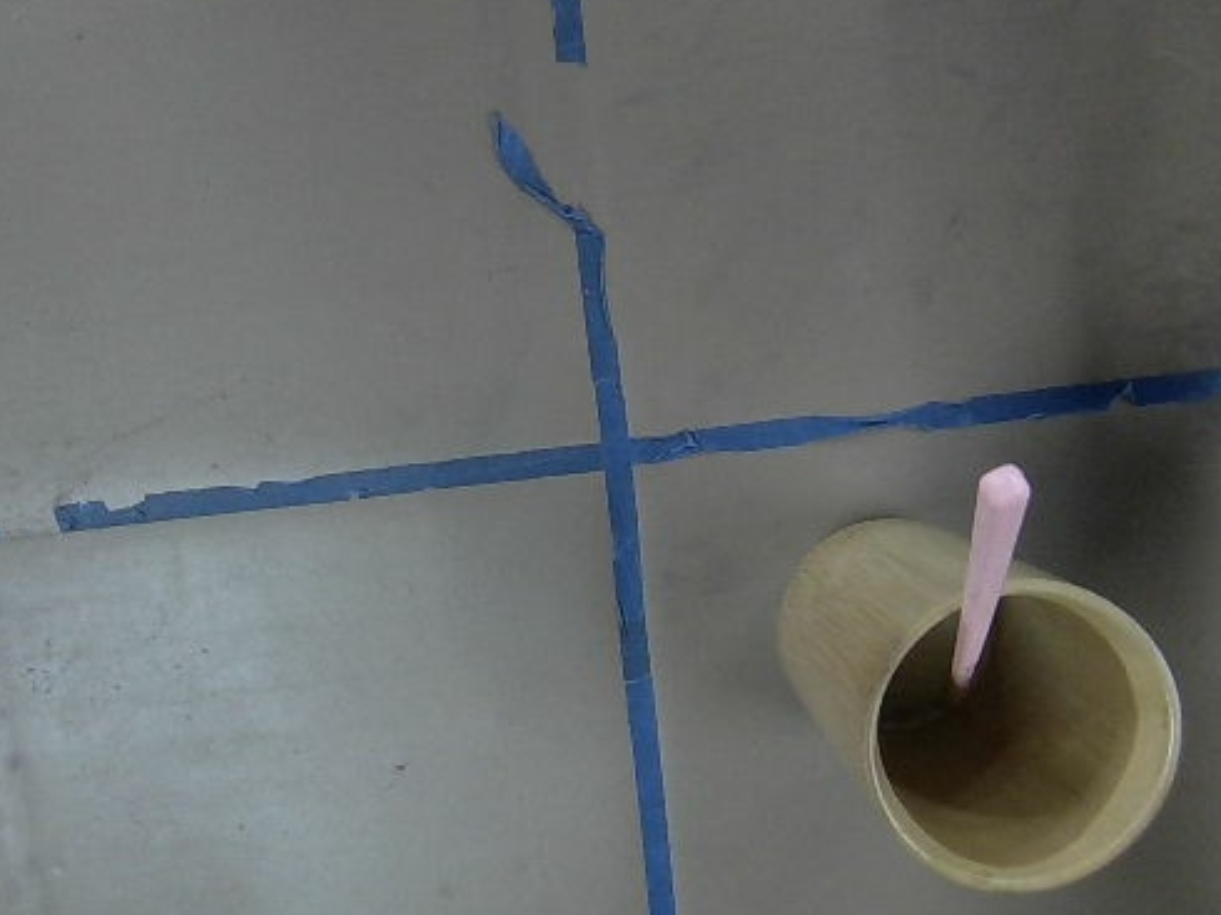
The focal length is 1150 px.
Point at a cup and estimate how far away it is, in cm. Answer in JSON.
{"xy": [1020, 784], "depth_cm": 34.4}
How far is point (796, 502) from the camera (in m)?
0.412
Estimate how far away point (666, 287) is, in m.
0.401
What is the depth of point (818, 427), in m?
0.407
